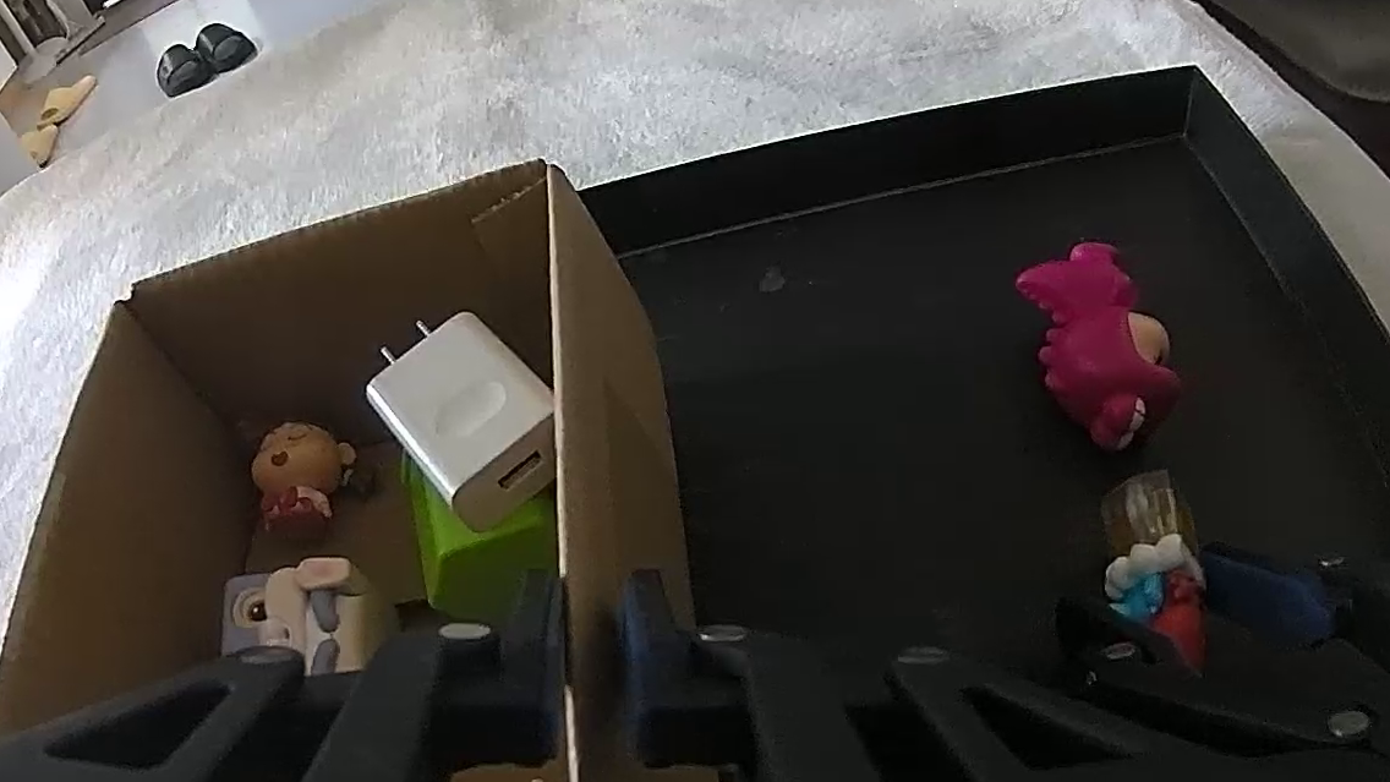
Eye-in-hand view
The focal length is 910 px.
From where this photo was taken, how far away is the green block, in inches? 8.8
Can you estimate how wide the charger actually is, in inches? 1.4
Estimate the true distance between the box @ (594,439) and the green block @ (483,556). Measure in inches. 2.2
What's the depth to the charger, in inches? 8.6
